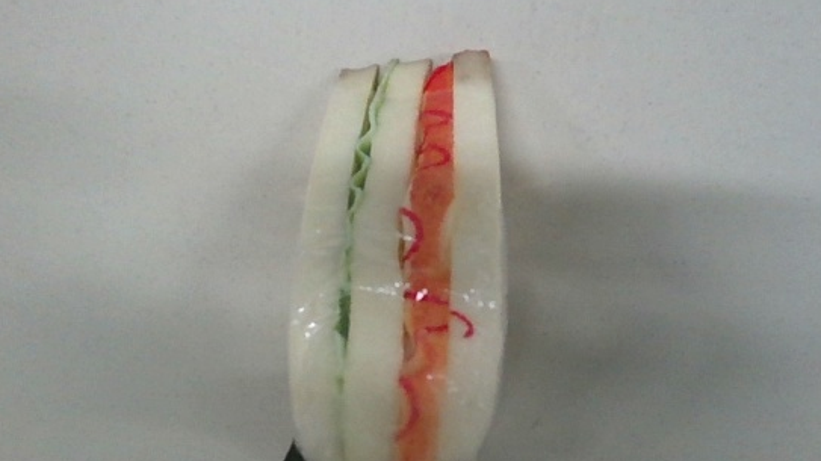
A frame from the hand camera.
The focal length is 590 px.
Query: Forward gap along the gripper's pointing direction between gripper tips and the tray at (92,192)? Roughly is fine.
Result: Still 5 centimeters.
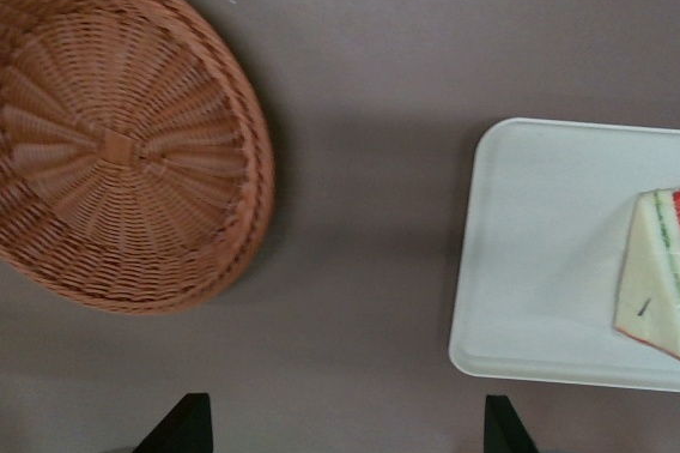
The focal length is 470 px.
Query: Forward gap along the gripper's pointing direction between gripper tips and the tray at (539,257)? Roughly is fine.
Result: Still 28 centimeters.
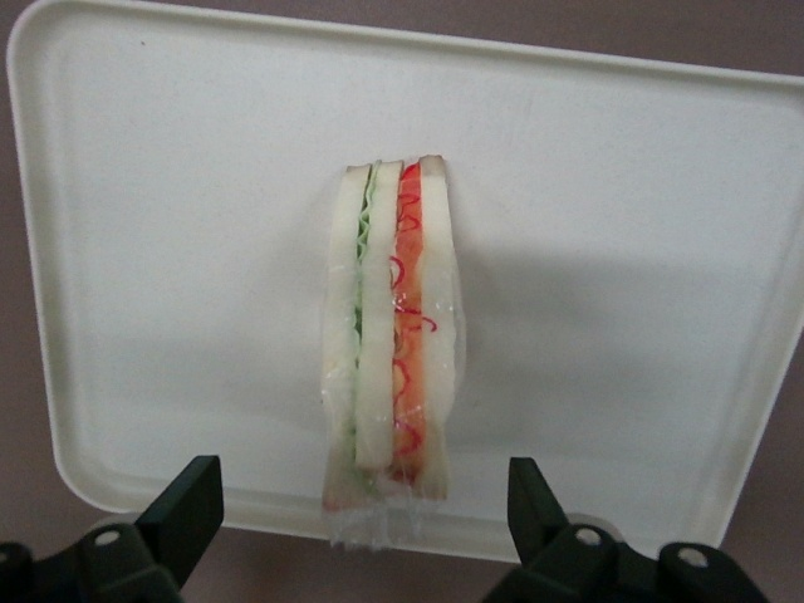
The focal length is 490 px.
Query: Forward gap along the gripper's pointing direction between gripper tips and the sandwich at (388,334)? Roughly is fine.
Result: Still 2 centimeters.
